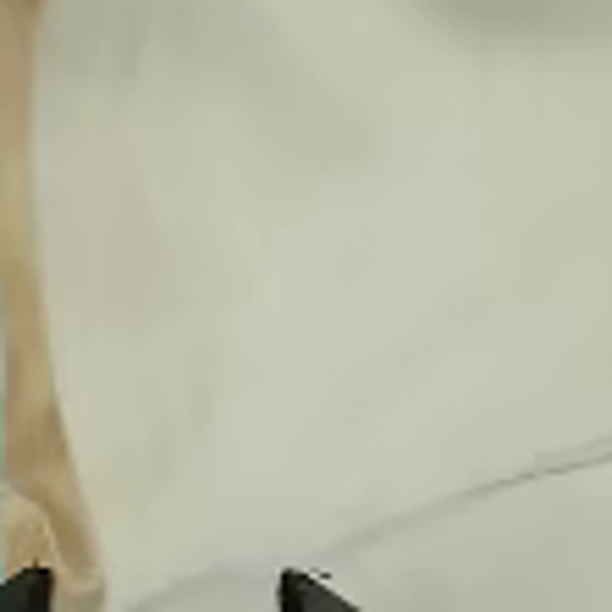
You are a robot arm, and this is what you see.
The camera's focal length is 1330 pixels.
Q: Give me the range from the camera to the spot at pixel (498, 168).
A: about 271 millimeters
Q: What distance separates the spot at pixel (85, 454) from the camera?
A: about 245 millimeters
Q: What distance is the spot at pixel (328, 526) from the camera at?
A: about 280 millimeters
Q: I need the actual distance from the spot at pixel (85, 454) to the spot at pixel (498, 168), not the on-screen one.
A: about 100 millimeters
Q: Say the depth of the spot at pixel (322, 465).
A: about 274 millimeters
